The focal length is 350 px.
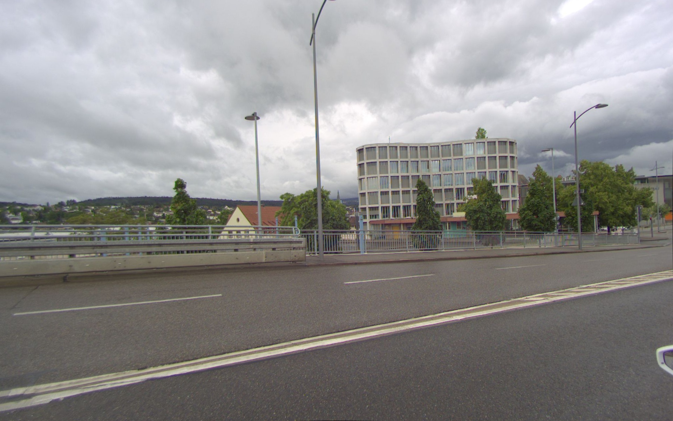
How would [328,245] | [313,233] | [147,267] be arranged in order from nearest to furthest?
[147,267]
[313,233]
[328,245]

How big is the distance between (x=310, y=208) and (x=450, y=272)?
23.8 ft

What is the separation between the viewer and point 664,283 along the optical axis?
794cm

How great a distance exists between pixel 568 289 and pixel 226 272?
8.55 meters

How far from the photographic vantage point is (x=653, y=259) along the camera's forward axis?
44.5ft

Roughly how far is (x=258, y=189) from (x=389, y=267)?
6710mm

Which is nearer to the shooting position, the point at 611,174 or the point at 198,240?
the point at 198,240

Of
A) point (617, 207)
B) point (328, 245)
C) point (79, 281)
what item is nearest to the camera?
point (79, 281)

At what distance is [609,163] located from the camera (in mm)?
55922

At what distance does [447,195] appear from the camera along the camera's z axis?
7695 cm

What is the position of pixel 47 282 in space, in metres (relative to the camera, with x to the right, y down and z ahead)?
(-6.66, 1.52, 7.89)

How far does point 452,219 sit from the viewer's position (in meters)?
51.8

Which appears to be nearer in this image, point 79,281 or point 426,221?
point 79,281

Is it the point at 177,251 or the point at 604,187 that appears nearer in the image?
the point at 177,251

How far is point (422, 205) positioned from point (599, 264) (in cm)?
833

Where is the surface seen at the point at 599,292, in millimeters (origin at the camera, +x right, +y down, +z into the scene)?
(5077, 1492, 6721)

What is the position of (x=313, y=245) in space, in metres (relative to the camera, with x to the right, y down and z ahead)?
(-1.07, 1.30, 14.29)

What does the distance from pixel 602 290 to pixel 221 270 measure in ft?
31.1

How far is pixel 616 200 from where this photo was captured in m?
48.5

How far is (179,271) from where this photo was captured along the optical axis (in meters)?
9.52

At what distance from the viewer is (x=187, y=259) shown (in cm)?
973

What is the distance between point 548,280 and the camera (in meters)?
8.59

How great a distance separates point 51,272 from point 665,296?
1335 cm
